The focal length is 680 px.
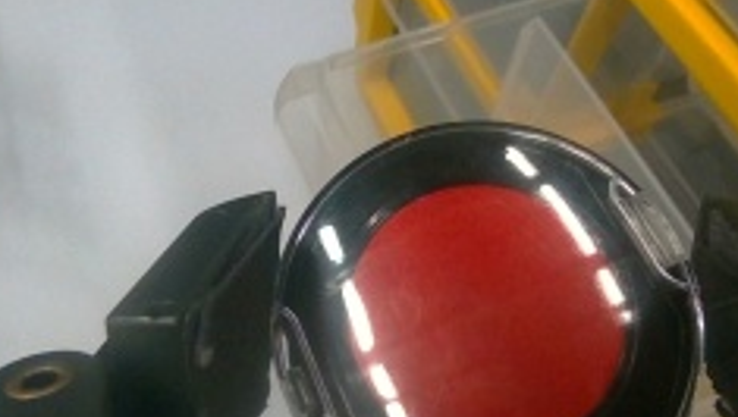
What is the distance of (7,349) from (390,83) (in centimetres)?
24.5

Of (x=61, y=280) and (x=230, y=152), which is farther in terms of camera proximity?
(x=230, y=152)

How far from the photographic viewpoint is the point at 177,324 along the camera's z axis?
6.7 centimetres

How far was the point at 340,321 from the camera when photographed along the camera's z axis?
8.4 cm

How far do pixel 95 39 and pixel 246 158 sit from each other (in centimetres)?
12.8

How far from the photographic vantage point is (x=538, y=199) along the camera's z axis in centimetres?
8.8

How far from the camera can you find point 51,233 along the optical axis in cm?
35.8

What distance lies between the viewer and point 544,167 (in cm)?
8.9

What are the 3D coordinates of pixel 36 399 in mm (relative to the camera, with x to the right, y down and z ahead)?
(-31, 18, 65)

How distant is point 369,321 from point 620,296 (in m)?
0.03

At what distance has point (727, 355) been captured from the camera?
0.08 m

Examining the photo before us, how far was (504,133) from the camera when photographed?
0.301 feet

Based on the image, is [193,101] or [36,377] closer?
[36,377]

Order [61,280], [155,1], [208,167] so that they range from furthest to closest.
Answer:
[155,1] > [208,167] > [61,280]

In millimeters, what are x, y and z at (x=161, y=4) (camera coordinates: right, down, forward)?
(-132, -131, 447)

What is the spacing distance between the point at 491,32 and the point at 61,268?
25.8 cm

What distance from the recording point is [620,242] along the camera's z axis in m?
0.08
